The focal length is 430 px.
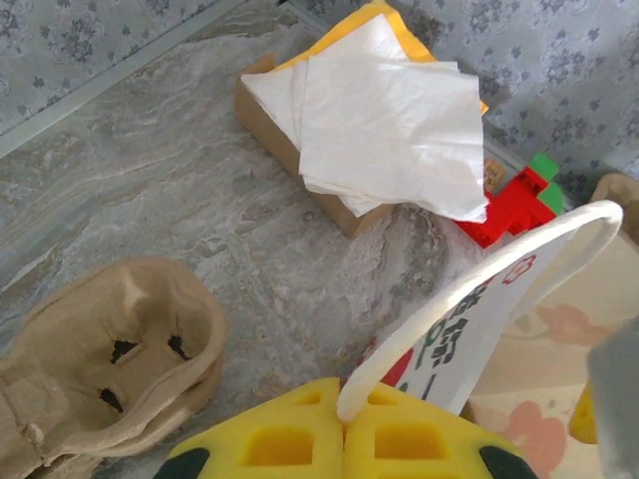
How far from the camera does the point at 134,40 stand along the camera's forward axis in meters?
0.525

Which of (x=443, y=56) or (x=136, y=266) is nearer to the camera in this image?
(x=136, y=266)

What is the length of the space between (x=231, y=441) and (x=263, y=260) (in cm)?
36.9

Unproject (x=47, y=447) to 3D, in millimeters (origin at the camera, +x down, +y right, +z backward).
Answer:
(96, -125, -200)

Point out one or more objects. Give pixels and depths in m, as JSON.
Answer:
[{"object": "bag handle", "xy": [426, 317], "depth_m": 0.072}]

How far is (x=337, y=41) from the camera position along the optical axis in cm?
50.6

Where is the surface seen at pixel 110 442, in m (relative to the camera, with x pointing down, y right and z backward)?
(0.093, -0.096, -0.199)

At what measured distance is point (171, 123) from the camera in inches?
18.95

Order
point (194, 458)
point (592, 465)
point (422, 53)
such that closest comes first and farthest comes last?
1. point (194, 458)
2. point (592, 465)
3. point (422, 53)

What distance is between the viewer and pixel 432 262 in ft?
1.532

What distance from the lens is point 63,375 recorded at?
0.787 ft

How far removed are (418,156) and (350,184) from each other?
106 millimetres

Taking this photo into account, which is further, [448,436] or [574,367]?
[574,367]

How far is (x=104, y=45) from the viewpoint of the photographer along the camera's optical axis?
0.494m

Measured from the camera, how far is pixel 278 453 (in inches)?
2.84

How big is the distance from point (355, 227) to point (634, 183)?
395mm

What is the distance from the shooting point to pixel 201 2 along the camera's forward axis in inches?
22.75

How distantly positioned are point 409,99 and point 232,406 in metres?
0.373
